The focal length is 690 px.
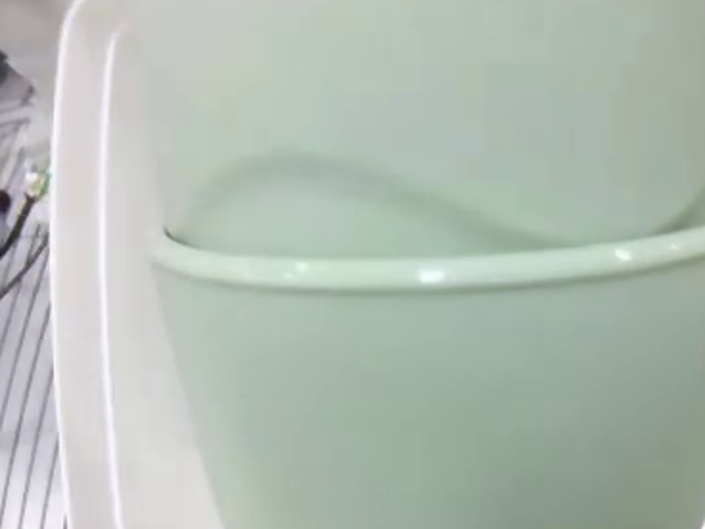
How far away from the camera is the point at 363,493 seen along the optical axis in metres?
0.064

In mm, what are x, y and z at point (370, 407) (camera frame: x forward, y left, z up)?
(59, -2, -12)

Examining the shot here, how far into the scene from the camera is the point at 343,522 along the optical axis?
6.6 centimetres

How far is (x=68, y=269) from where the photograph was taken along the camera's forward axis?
0.778ft

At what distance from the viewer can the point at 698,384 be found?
62mm

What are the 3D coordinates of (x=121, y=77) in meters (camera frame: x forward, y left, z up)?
(0.261, 0.093, 0.076)

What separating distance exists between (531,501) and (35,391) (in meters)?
0.731

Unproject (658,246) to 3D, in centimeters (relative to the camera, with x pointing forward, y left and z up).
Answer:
(5.5, -2.6, 0.2)

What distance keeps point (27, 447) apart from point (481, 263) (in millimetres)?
726

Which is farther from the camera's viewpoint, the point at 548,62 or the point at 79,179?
the point at 79,179

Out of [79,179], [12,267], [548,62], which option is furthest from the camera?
[12,267]

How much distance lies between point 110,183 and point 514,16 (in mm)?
231

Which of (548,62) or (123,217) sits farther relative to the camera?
(123,217)

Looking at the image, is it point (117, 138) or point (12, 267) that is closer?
point (117, 138)

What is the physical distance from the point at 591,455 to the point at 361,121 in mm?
37

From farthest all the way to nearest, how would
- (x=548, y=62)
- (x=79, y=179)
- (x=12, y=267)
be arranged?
1. (x=12, y=267)
2. (x=79, y=179)
3. (x=548, y=62)

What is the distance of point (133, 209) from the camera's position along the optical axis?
10.21 inches

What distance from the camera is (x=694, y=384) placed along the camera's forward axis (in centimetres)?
6.2

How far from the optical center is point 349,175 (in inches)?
2.19

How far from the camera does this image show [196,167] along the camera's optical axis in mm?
63

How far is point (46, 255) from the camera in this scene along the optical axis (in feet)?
2.543
